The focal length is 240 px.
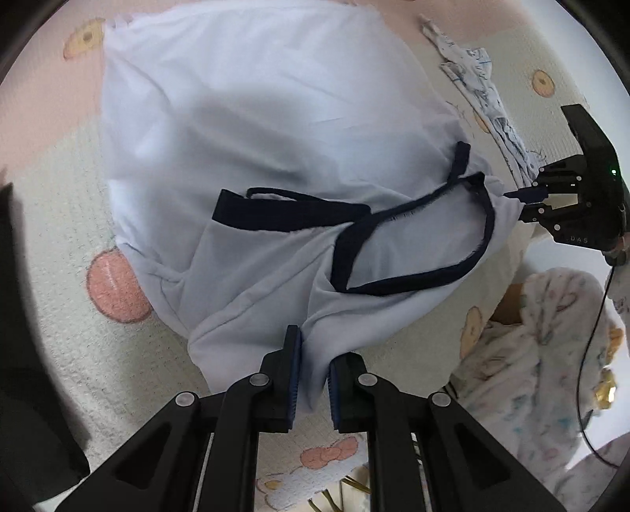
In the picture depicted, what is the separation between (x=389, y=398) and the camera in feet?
0.220

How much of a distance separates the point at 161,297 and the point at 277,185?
0.369ft

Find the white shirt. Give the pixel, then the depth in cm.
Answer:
[256,138], 16.6 cm

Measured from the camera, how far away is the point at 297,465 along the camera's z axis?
16.7 centimetres

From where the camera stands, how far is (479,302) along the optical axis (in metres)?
0.246

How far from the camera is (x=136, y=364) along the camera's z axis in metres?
0.134

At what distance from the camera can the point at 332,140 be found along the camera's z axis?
187mm

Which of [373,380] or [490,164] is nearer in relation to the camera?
[373,380]

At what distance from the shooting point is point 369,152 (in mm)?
199

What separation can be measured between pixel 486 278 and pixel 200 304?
30.9 cm

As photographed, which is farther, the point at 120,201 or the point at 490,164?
the point at 490,164

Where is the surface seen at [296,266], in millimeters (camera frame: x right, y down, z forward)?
(-11, 1, 153)

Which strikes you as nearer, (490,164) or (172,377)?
(172,377)

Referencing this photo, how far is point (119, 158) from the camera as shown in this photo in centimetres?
13.0

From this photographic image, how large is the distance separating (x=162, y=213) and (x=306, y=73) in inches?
7.38

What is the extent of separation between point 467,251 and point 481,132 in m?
0.259

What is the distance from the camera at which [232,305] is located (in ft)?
0.458

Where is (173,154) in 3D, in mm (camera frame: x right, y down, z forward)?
(-104, -81, 145)
